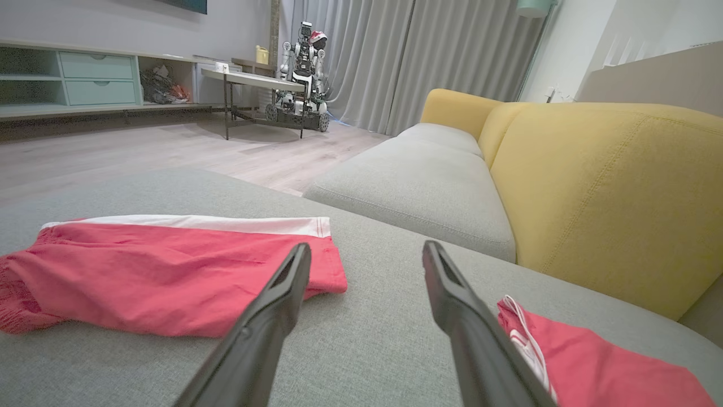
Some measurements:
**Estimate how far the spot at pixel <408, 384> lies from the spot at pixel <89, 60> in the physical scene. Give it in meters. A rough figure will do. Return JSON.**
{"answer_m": 2.2}

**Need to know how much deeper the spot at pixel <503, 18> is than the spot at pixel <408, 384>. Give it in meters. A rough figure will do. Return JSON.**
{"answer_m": 2.7}

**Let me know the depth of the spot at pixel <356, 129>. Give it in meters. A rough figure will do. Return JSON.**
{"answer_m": 3.5}

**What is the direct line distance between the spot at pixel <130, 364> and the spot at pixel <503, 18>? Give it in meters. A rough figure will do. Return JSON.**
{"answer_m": 3.8}

